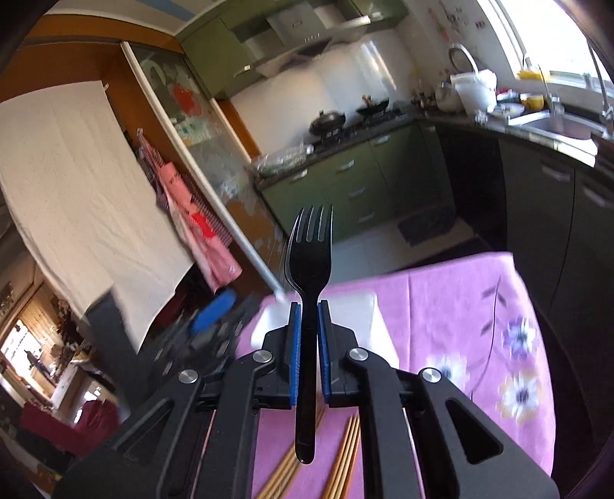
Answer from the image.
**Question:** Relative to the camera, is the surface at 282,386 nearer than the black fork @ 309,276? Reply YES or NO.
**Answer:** YES

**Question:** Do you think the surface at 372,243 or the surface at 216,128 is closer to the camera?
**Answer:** the surface at 216,128

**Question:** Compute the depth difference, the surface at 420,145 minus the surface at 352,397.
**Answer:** 1394 mm

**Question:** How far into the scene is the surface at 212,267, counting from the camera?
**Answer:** 1299 mm

